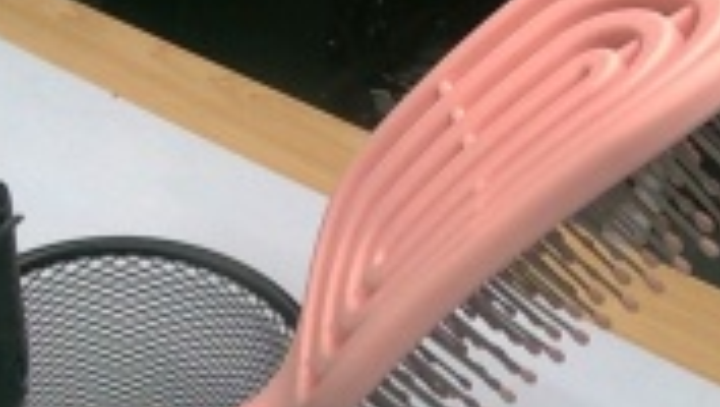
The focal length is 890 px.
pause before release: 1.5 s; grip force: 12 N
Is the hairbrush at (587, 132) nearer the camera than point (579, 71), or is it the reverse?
The hairbrush at (587, 132)
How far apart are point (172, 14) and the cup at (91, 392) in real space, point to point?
143.0 cm
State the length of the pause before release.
1.5 s
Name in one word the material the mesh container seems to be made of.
Metal
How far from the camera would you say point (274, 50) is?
163.1 cm
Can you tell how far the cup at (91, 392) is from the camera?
22.8 cm
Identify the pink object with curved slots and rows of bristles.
It is a vented hairbrush.
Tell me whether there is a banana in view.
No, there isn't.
